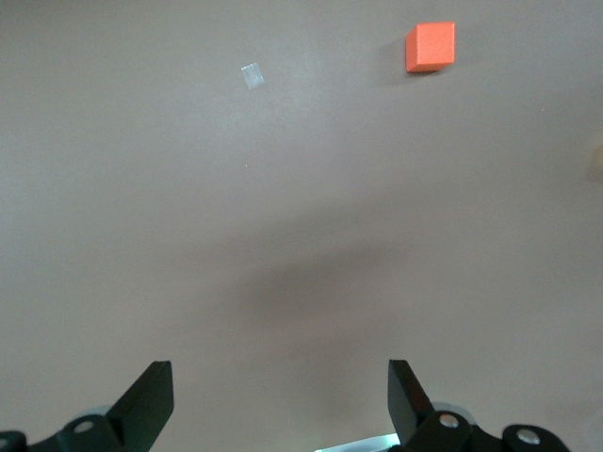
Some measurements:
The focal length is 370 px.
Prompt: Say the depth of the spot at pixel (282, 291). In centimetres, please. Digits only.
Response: 58.3

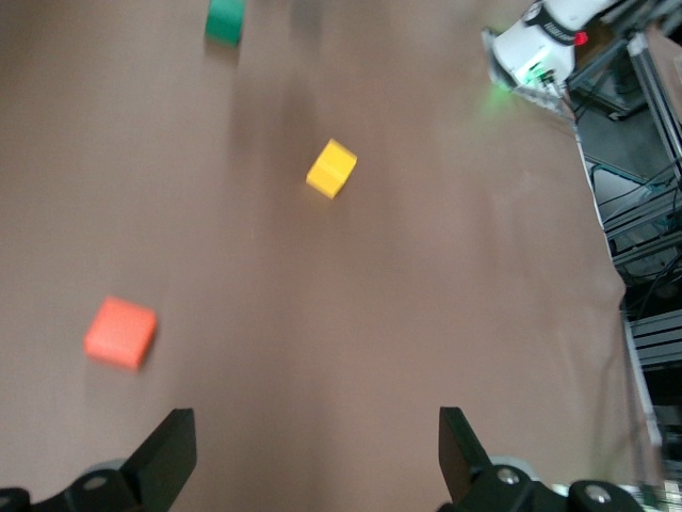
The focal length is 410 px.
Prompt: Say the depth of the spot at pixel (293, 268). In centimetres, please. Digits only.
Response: 56.5

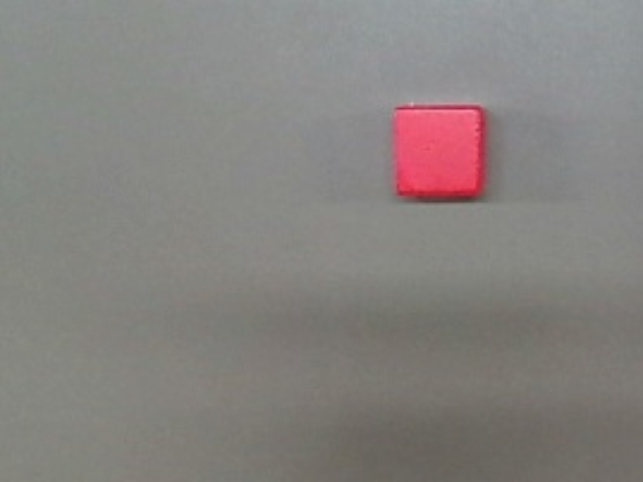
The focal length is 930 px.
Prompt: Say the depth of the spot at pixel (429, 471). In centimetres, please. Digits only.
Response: 58.8

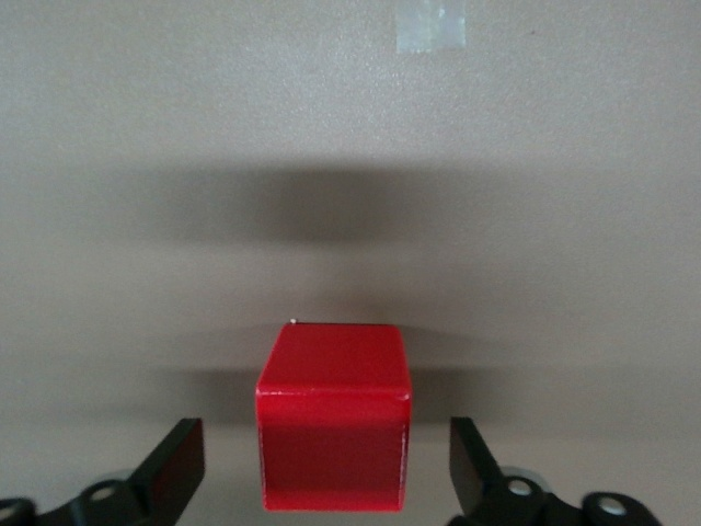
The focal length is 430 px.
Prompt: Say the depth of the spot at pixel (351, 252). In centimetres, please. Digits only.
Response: 16.5

